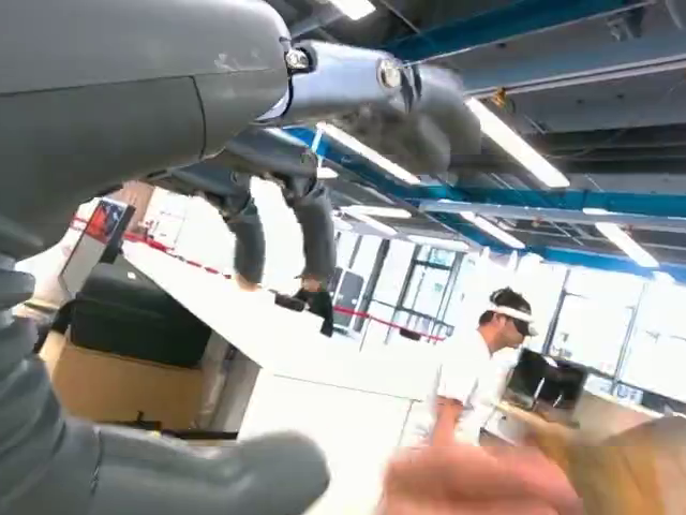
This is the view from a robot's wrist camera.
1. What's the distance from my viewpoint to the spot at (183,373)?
The depth is 0.745 m.
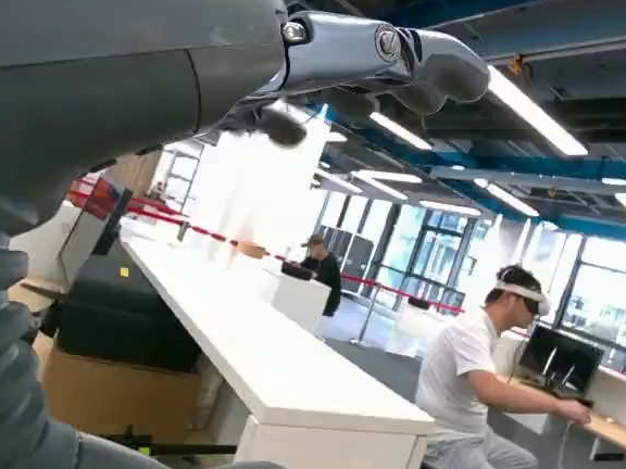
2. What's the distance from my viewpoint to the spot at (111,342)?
The depth is 0.694 m.
